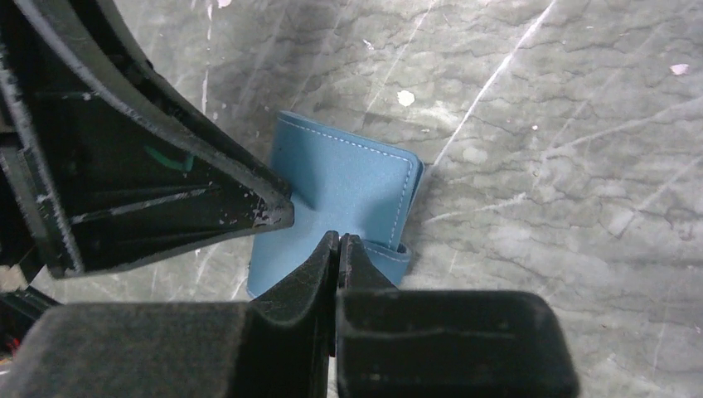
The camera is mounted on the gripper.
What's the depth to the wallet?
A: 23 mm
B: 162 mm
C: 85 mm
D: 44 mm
B

